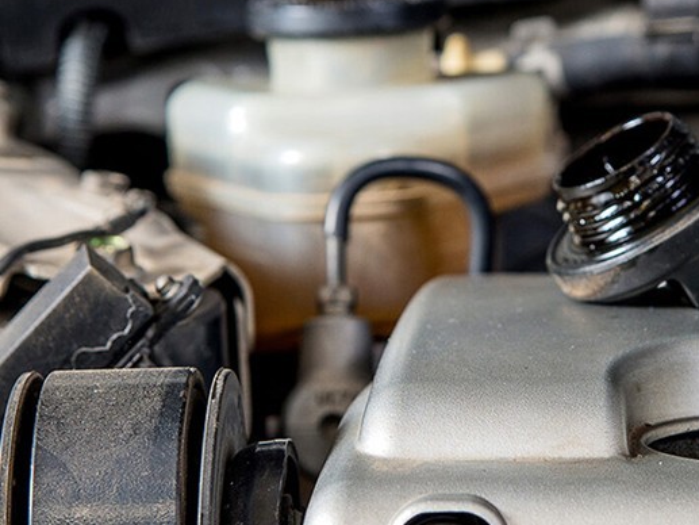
Q1. Tell me if the translucent plastic reservoir at column 325, row 138 would slide into a 10 inches opening without touching the sides.
A1. Yes.

